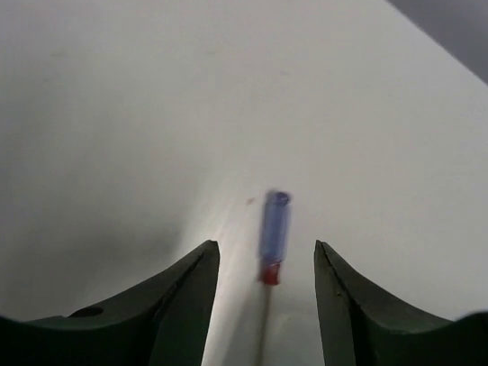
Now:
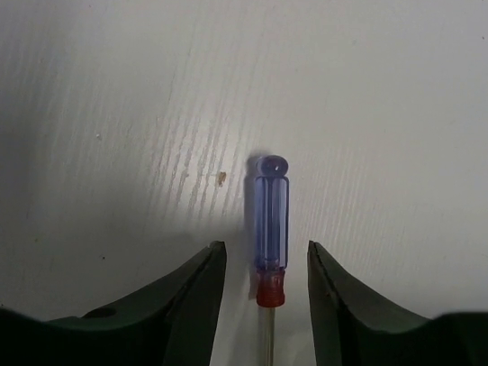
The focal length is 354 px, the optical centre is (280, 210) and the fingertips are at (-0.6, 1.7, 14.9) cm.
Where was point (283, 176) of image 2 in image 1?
[288, 203]
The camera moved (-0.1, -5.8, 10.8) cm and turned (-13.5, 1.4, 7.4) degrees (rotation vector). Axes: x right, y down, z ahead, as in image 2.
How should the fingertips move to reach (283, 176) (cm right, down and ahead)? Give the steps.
In image 1: (288, 203)
Lens distortion: small
Without the rotation = (288, 203) rotated by (13.5, -1.4, -7.4) degrees = (273, 117)
Shift in y = 117 - 176 = -59 px
Pixels from centre = 117 - 210 = -93 px
Depth = (focal length * move down - pixels from centre * move ahead) / shift = (354 * (-5.8) - (-93) * 10.8) / (-59) = (-2053.2 - (-1004.4)) / (-59) = -1048.8 / (-59) = 17.8 cm
Right of the camera = (x - centre x) * depth / focal length = (283 - 280) * 17.8 / 354 = 0.2 cm
Down from the camera = (y - centre y) * depth / focal length = (176 - 210) * 17.8 / 354 = -1.7 cm
From the fingertips = (right, down, depth) - fingertips = (0.2, -1.7, 17.8) - (-0.6, 1.7, 14.9) = (0.8, -3.4, 2.9) cm
Between the fingers? no
